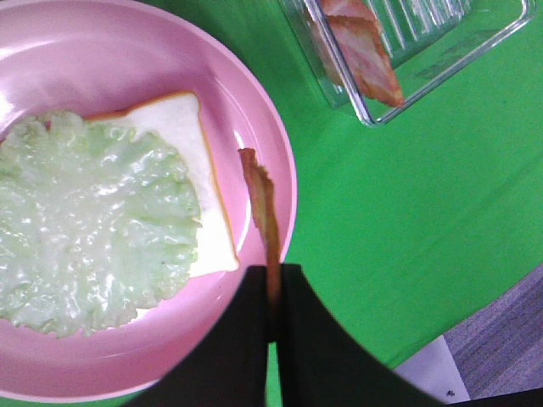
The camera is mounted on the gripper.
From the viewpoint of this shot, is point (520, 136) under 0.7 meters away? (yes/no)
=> yes
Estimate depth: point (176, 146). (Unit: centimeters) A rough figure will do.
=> Estimated at 22 centimeters.
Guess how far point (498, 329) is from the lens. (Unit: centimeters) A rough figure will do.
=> Close to 153 centimeters.
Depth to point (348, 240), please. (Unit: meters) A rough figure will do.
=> Point (348, 240) sits about 0.30 meters away.
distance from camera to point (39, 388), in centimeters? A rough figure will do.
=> 22 centimeters from the camera.
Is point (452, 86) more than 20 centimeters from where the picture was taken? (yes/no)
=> yes
